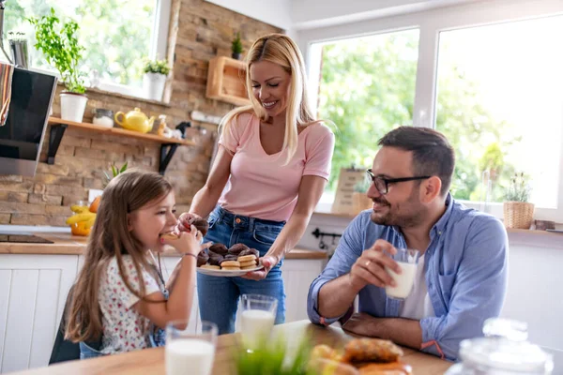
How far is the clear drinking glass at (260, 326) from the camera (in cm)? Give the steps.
Edges: (253, 294), (250, 352)
Actual size ≈ 12.4 cm
Size in the image = √((253 - 250)² + (352 - 294)²) = 58 px
Focal length ≈ 560 px
Distance = focal length × actual size / size in the image = 560 × 12.4 / 58 = 119.7 cm
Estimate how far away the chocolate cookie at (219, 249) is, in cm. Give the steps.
Edges: (210, 246), (227, 253)
Actual size ≈ 6.6 cm
Size in the image = √((227 - 210)² + (253 - 246)²) = 18 px
Distance = focal length × actual size / size in the image = 560 × 6.6 / 18 = 205.3 cm
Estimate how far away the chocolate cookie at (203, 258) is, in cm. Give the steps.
Edges: (203, 249), (203, 265)
Actual size ≈ 5.1 cm
Size in the image = 265 - 249 = 16 px
Distance = focal length × actual size / size in the image = 560 × 5.1 / 16 = 178.5 cm
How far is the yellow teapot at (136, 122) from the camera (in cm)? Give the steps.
Edges: (114, 114), (153, 124)
Actual size ≈ 24.1 cm
Size in the image = √((153 - 114)² + (124 - 114)²) = 40 px
Distance = focal length × actual size / size in the image = 560 × 24.1 / 40 = 337.4 cm
